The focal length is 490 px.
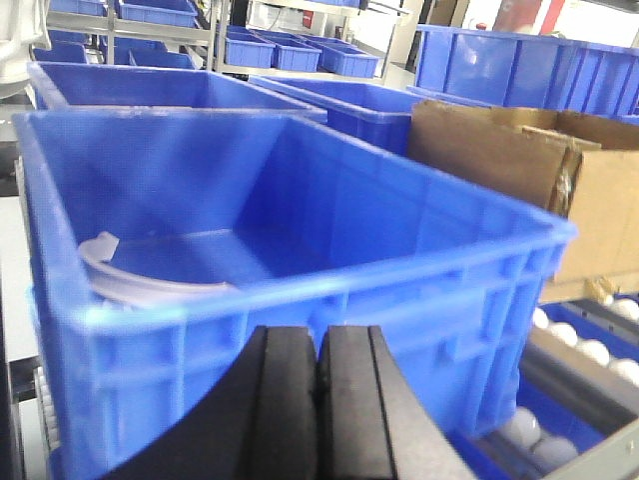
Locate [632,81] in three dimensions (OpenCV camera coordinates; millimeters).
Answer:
(714, -301, 1087)

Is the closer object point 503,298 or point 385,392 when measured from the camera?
point 385,392

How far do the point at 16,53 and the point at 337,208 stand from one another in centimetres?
170.2

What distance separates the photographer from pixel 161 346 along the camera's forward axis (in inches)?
8.38

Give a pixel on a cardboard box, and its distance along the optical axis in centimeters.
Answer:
(529,169), 59.4 centimeters

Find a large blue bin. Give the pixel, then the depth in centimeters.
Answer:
(329, 285), 23.7 centimeters

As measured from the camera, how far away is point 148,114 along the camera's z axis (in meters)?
0.58

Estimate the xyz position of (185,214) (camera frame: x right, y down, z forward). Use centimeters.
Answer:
(-15.6, -0.6, 64.1)

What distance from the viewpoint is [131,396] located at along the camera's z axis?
0.710 feet

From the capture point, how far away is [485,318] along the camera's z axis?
13.24 inches

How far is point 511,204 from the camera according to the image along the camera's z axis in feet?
1.27

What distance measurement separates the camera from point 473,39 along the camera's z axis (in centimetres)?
106.5

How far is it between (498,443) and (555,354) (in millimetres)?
130

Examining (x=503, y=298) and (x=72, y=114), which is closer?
(x=503, y=298)

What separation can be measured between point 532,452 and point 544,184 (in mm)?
297

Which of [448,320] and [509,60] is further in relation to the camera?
[509,60]

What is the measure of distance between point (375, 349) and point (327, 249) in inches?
19.51

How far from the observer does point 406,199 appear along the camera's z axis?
0.47 meters

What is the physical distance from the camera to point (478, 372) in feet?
1.16
